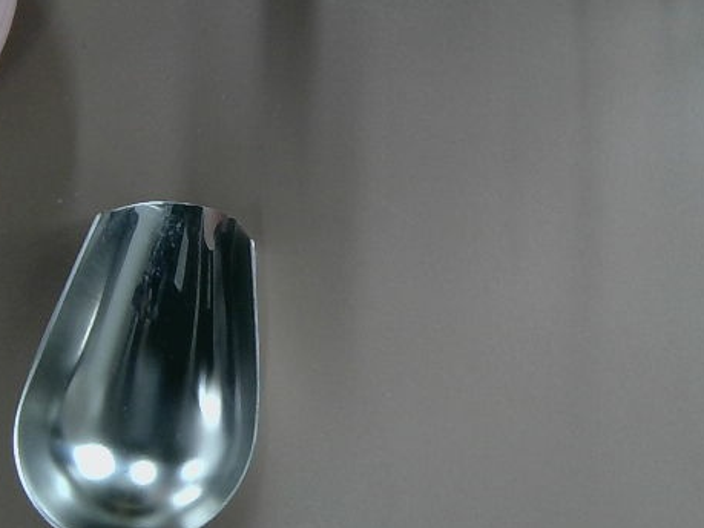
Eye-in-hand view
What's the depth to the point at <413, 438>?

337 mm

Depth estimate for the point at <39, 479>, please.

294 mm

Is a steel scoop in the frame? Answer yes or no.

yes

